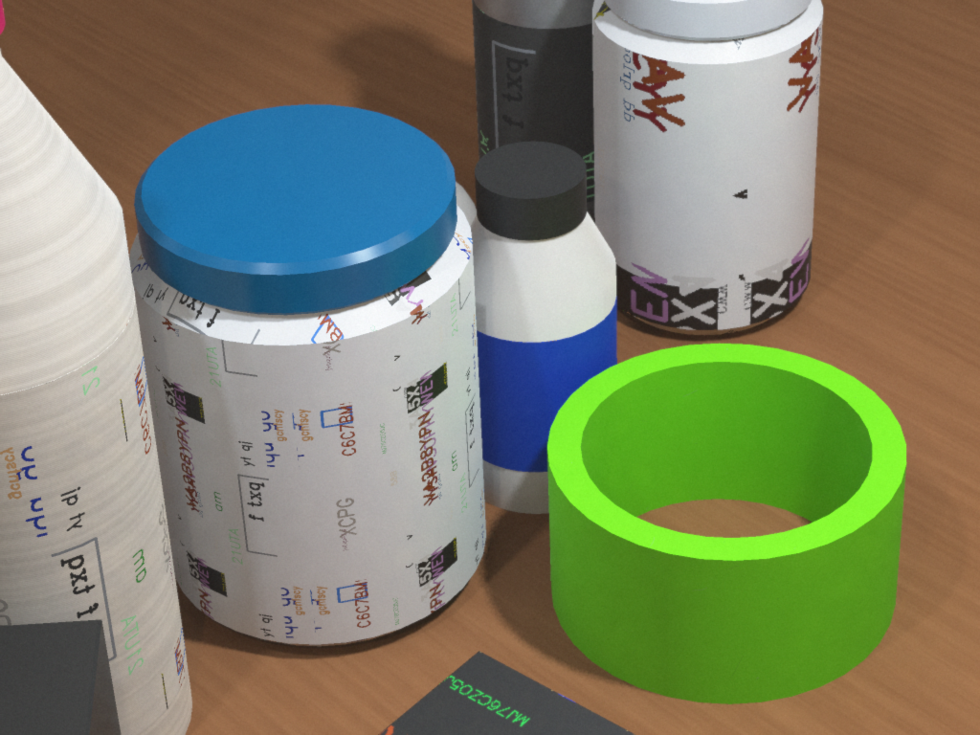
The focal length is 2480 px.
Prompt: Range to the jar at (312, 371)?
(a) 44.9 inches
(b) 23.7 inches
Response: b

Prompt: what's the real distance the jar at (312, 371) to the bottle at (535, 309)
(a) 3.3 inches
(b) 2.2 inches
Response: a

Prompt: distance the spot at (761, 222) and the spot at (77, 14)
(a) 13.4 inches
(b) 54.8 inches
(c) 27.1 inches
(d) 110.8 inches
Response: a

